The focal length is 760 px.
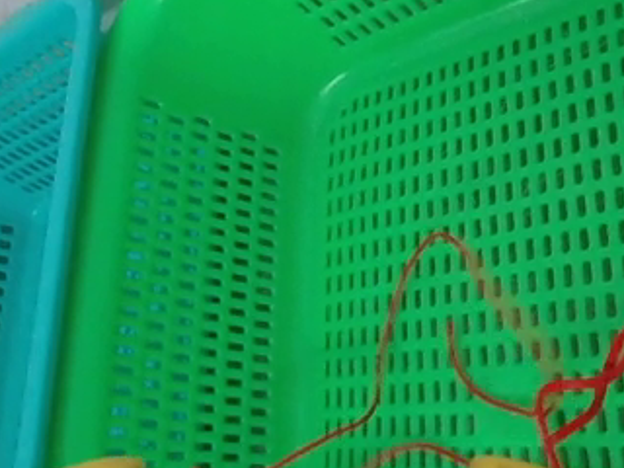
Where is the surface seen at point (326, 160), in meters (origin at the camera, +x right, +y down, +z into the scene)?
(0.007, -0.033, 0.343)

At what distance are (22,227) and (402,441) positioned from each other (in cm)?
33.3

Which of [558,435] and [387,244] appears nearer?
[558,435]

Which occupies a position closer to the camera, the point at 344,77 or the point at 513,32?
the point at 513,32

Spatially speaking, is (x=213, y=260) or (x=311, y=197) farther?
(x=311, y=197)

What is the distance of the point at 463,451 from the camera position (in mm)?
264

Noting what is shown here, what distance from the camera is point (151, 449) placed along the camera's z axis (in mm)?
280

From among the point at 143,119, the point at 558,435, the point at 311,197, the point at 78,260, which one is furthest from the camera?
the point at 311,197

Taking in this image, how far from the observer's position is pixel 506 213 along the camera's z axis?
27.5 centimetres

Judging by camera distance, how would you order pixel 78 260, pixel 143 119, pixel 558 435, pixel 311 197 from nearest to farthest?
pixel 558 435 → pixel 78 260 → pixel 143 119 → pixel 311 197

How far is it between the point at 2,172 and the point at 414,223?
30.3 centimetres

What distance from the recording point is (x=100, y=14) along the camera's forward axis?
1.011 feet

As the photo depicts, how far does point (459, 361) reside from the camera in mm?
273

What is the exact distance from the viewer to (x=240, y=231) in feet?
1.09

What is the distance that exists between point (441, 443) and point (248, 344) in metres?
0.09

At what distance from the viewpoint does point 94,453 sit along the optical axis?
10.42 inches

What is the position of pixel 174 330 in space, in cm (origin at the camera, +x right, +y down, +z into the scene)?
(-5.3, 3.7, 29.7)

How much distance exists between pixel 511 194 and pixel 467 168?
0.068 feet

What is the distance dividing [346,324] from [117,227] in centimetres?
9.9

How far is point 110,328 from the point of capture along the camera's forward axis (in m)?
0.28

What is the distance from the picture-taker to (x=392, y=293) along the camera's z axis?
11.73 inches

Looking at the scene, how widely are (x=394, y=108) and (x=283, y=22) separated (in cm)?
6.0

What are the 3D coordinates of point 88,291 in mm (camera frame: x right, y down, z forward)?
(-81, 21, 277)
